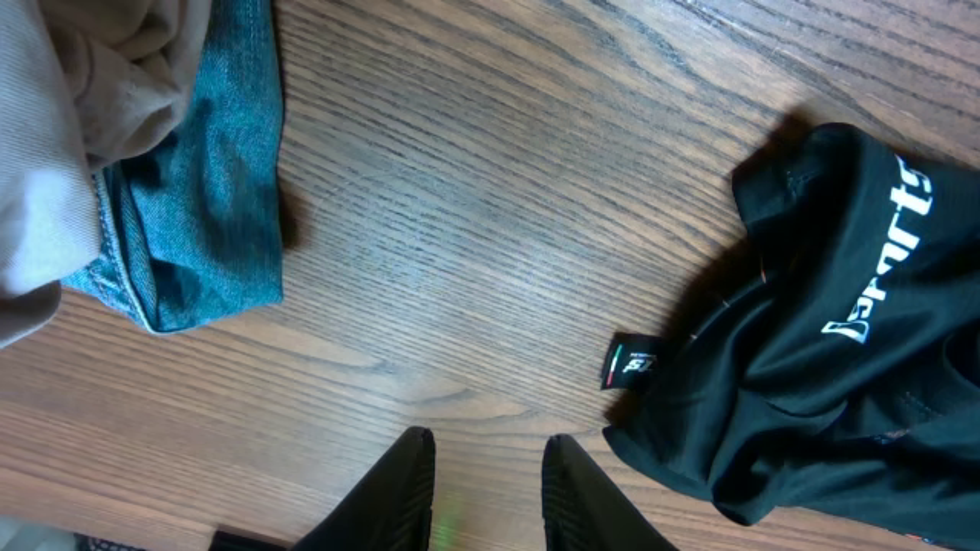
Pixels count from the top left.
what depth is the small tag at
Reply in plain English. It's 20.1 cm away.
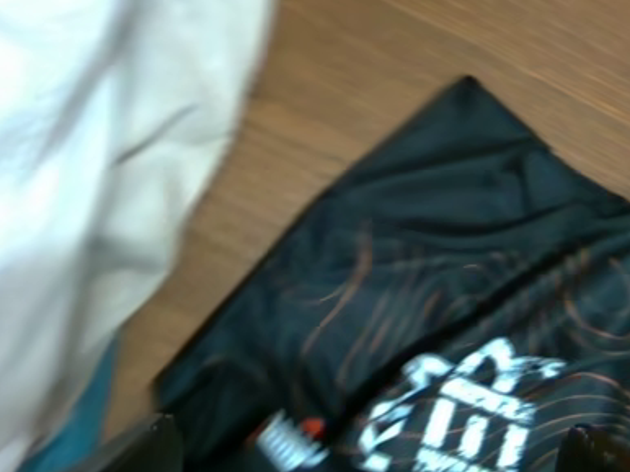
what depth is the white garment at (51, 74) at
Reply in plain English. It's 16.4 cm away.
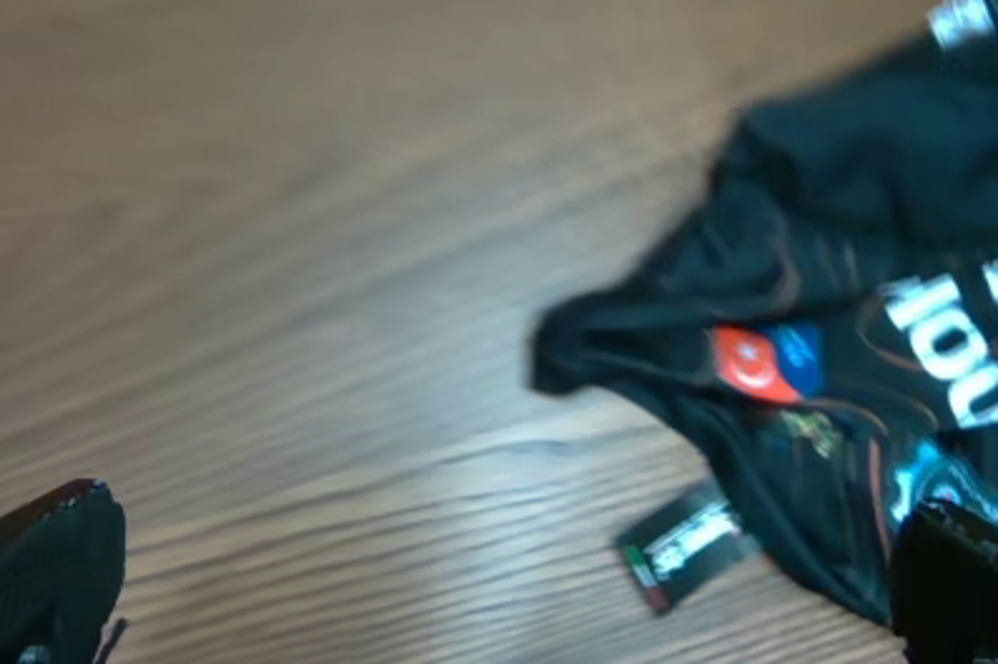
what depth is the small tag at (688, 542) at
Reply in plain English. It's 28.2 cm away.
